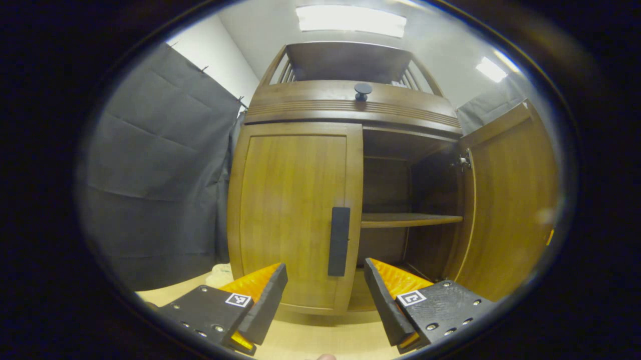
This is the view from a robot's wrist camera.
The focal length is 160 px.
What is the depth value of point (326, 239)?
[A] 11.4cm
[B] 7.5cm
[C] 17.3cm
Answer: B
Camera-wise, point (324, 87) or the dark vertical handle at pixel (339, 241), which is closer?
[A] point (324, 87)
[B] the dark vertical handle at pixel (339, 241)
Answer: B
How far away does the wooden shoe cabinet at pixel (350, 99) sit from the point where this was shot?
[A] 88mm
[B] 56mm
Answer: A
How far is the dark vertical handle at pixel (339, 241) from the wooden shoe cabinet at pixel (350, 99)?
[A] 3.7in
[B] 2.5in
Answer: A
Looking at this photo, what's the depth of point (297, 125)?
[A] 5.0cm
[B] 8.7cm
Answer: B
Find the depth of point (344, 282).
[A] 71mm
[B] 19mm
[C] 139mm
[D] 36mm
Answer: A
